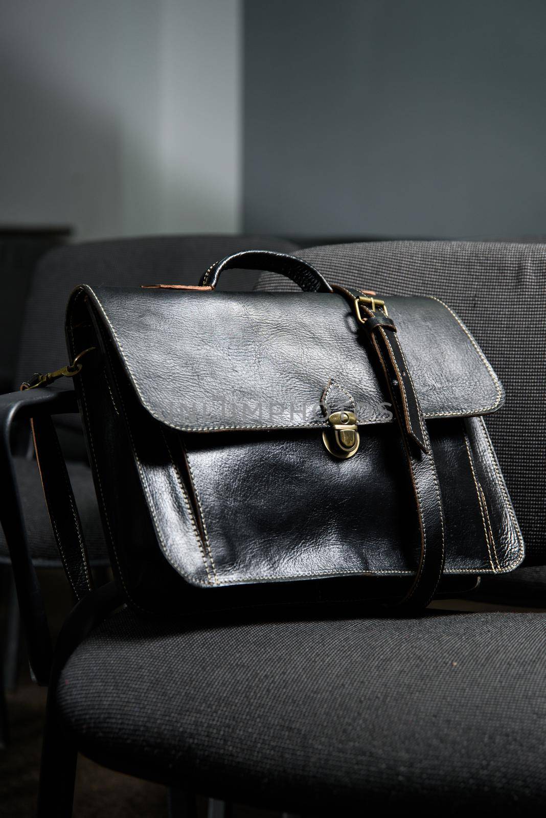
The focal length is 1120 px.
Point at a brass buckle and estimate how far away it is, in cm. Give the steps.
Pixel: (57, 373)
Endpoints: (21, 388), (95, 347)
Apparent span = sqrt((95 - 21)**2 + (388 - 347)**2) = 85 px
Actual span ~ 7.4 cm
Depth = focal length * actual span / apparent span = 1120 * 7.4 / 85 = 97.5 cm
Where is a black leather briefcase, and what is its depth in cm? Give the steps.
Pixel: (287, 441)
Endpoints: (77, 392), (506, 493)
Apparent span = sqrt((506 - 77)**2 + (493 - 392)**2) = 441 px
Actual span ~ 37.1 cm
Depth = focal length * actual span / apparent span = 1120 * 37.1 / 441 = 94.2 cm
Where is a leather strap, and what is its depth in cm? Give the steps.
Pixel: (412, 449)
Endpoints: (360, 292), (429, 601)
Apparent span = sqrt((429 - 360)**2 + (601 - 292)**2) = 317 px
Actual span ~ 27.2 cm
Depth = focal length * actual span / apparent span = 1120 * 27.2 / 317 = 96.1 cm
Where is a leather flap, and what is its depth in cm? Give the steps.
Pixel: (282, 358)
Endpoints: (115, 345), (495, 375)
Apparent span = sqrt((495 - 115)**2 + (375 - 345)**2) = 381 px
Actual span ~ 32.5 cm
Depth = focal length * actual span / apparent span = 1120 * 32.5 / 381 = 95.5 cm
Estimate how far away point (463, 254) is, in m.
1.22
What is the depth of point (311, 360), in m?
0.98
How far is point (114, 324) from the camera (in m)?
0.91
